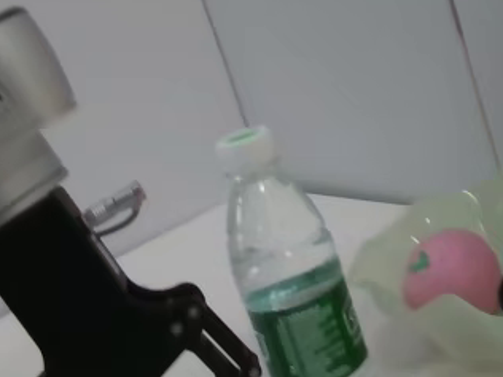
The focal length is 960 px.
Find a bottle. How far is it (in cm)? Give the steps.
Pixel: (292, 287)
Opposite edges: (241, 295), (339, 262)
Size in the image = √((339 - 241)² + (295 - 262)²) = 103 px
Actual size ≈ 5.8 cm
Depth = focal length · actual size / size in the image = 960 · 5.8 / 103 = 54.1 cm
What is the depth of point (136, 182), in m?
1.003
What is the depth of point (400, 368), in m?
0.600
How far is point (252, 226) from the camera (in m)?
0.535
